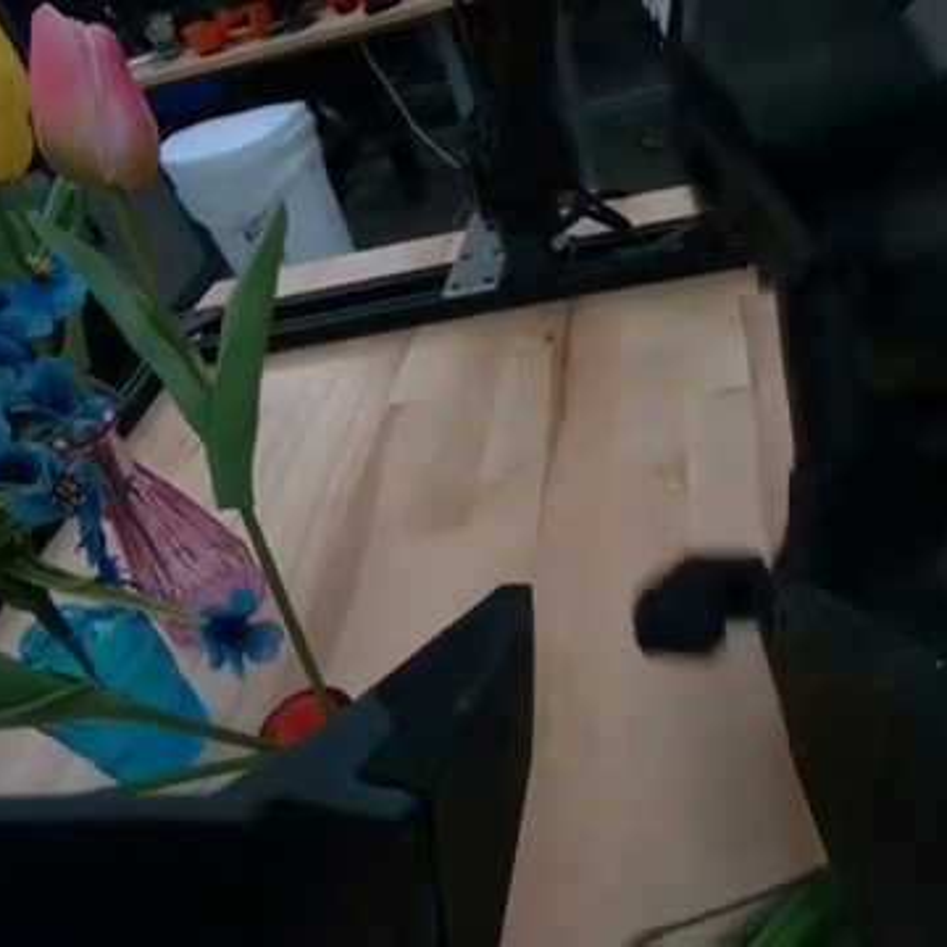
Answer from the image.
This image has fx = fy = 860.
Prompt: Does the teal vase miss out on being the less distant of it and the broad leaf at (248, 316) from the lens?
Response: Yes

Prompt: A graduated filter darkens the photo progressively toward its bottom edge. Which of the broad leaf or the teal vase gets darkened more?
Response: The teal vase

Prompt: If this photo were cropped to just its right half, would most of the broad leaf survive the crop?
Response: No

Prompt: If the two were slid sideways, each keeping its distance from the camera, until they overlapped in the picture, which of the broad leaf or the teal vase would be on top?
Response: The broad leaf

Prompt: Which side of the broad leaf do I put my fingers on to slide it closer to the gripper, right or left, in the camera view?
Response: Left

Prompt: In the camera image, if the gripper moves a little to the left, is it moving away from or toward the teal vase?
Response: Toward

